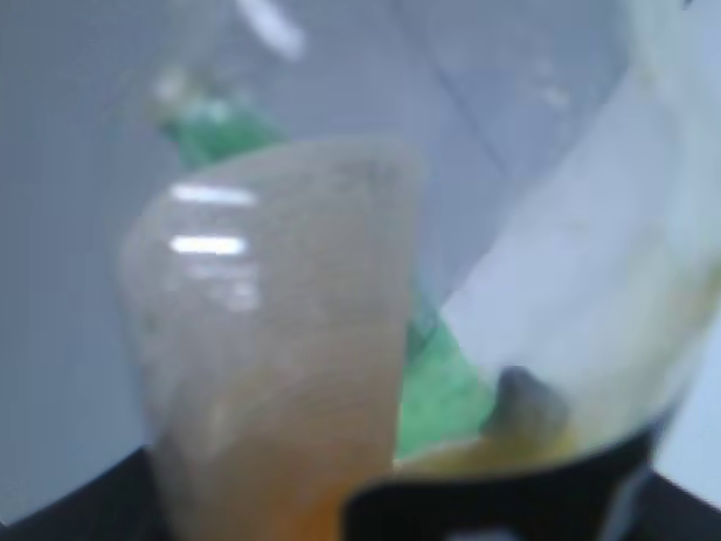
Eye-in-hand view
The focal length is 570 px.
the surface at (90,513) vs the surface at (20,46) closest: surface at (90,513)
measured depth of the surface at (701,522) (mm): 67
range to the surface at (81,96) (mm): 313
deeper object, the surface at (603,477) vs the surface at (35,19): surface at (35,19)
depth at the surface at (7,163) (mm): 311
